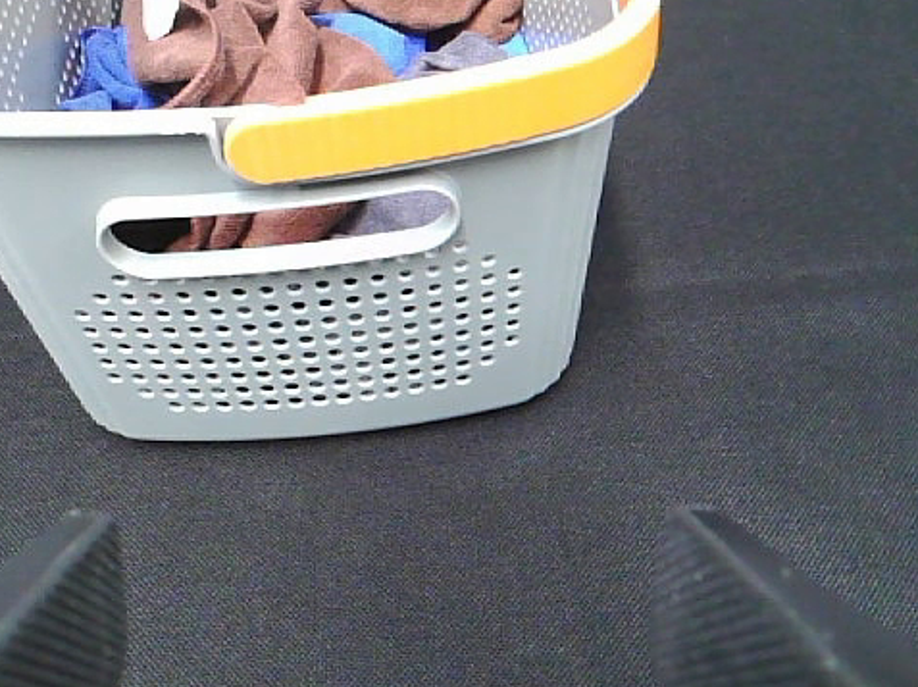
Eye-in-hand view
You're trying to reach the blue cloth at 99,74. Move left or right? left
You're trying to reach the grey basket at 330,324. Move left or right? left
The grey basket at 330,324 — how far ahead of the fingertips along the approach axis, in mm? 234 mm
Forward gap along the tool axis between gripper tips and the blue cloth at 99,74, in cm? 40.6 cm
